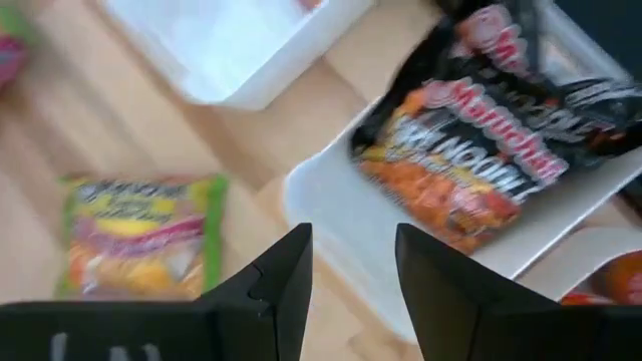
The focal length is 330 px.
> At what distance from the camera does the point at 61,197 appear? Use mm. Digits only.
314
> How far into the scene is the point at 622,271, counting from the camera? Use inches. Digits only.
7.8
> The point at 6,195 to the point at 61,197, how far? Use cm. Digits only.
6.1
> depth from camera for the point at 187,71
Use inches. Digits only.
9.6
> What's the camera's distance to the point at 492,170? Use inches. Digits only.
7.9
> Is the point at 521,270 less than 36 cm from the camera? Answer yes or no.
Yes.
